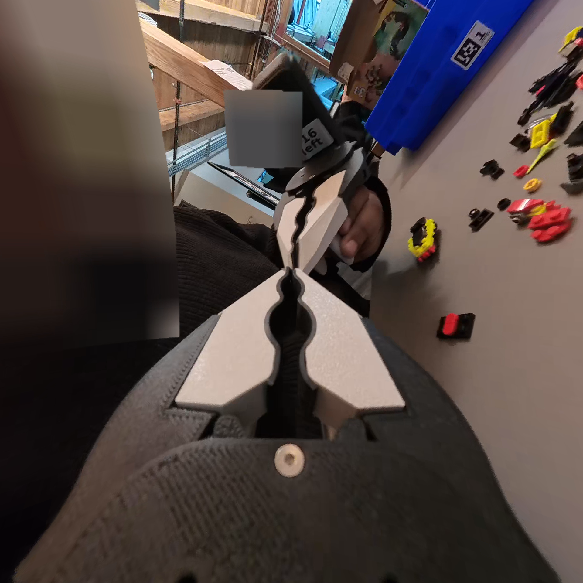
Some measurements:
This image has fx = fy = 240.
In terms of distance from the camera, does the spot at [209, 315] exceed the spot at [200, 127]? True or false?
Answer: false
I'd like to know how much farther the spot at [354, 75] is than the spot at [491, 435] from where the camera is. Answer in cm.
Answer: Looks like 33.7 cm.
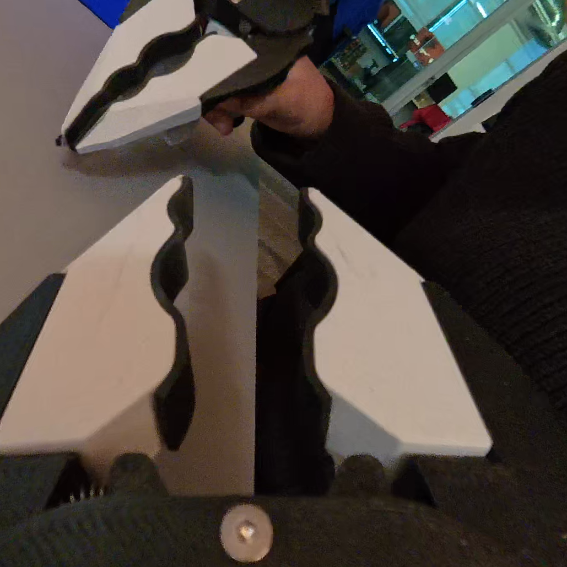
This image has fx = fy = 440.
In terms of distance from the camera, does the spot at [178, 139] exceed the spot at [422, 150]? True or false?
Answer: false
